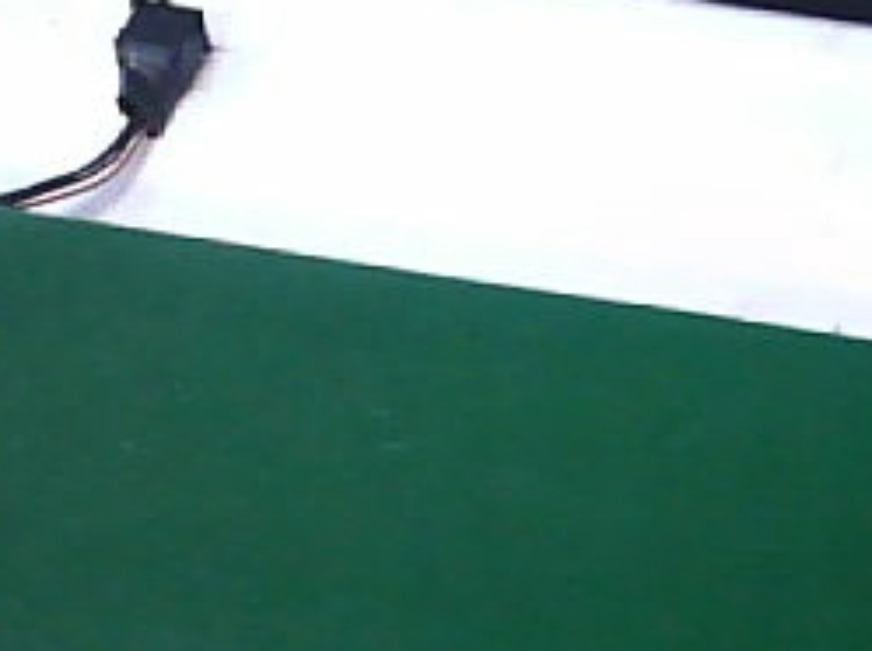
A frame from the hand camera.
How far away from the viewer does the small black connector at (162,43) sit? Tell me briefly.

The distance between the lens and the small black connector at (162,43) is 19.0 inches.

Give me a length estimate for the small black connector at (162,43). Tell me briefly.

The longest side of the small black connector at (162,43) is approximately 1.4 inches.

